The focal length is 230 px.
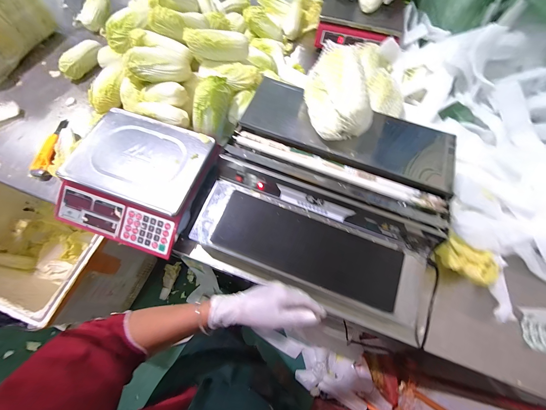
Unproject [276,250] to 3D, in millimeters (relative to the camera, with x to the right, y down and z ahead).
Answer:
(9, 100, 510)

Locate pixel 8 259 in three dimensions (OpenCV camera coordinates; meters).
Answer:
(-1.083, 0.224, 0.942)

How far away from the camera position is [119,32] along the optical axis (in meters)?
0.607

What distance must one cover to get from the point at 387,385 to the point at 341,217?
1018mm

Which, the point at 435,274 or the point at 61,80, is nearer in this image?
the point at 435,274

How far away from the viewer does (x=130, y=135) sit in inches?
21.82

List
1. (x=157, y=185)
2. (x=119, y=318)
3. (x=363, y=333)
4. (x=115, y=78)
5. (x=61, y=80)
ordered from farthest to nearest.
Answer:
(x=363, y=333), (x=61, y=80), (x=115, y=78), (x=157, y=185), (x=119, y=318)

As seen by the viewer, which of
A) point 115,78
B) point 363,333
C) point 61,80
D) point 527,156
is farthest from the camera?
point 363,333

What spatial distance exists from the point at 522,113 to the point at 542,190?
223 mm

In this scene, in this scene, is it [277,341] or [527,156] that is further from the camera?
[277,341]

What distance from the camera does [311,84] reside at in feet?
1.652

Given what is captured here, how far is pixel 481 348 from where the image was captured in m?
0.508

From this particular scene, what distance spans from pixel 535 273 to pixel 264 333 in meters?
1.041

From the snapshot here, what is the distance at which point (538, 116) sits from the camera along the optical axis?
68.8cm

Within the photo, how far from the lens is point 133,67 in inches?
22.47

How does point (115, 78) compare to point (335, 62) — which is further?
point (115, 78)

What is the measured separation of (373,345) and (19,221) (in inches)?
67.76

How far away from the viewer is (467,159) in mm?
624

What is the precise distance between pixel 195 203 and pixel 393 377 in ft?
3.800

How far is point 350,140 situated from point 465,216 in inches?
13.67

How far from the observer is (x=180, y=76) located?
2.034 ft

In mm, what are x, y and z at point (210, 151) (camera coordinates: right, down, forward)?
(-151, -131, 558)

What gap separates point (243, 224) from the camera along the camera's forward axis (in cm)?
50.2
